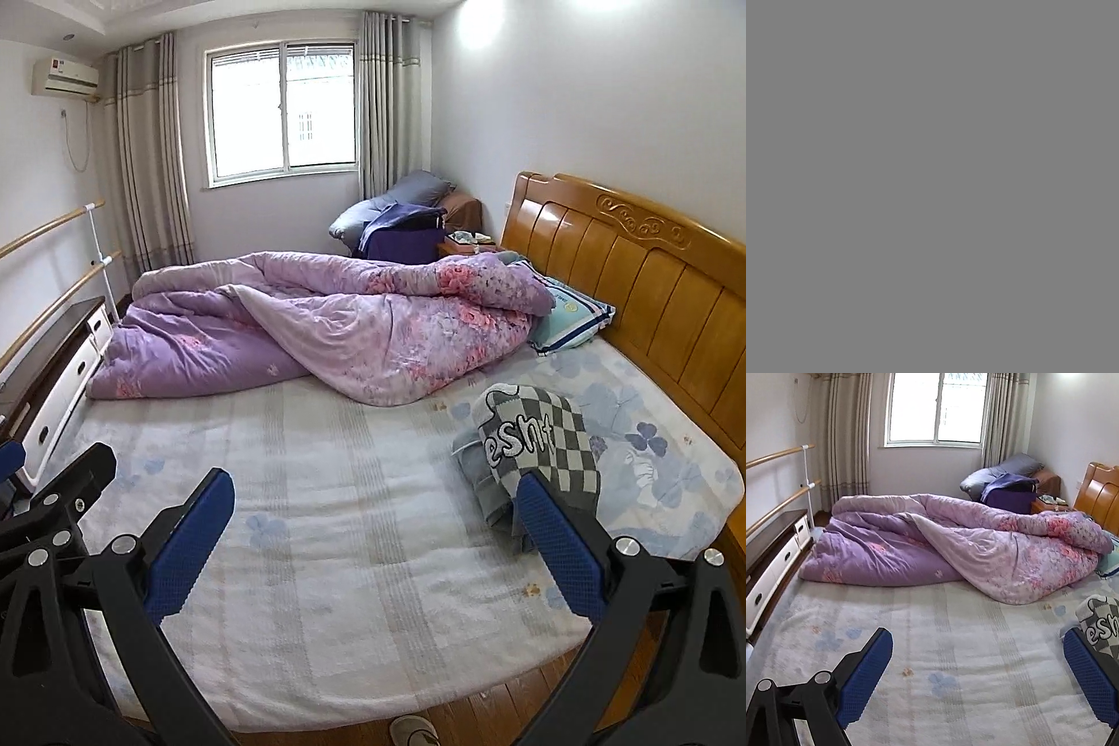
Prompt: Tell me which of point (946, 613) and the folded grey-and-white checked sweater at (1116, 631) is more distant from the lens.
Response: point (946, 613)

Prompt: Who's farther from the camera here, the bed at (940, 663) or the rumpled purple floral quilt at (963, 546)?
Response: the rumpled purple floral quilt

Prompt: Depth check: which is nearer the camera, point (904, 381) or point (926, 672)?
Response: point (926, 672)

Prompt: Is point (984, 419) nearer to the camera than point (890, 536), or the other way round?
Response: point (890, 536)

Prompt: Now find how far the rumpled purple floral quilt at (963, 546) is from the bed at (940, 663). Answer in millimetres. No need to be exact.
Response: 537 millimeters

